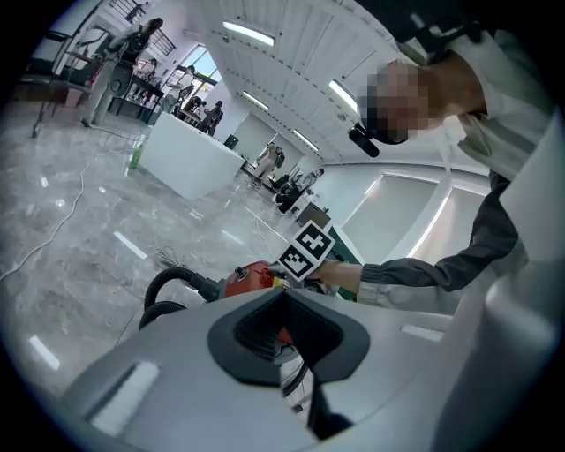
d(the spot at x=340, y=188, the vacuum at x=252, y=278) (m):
4.37
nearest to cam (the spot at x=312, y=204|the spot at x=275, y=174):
spot at x=312, y=204
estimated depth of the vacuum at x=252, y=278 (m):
0.33
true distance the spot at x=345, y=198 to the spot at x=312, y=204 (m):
0.99
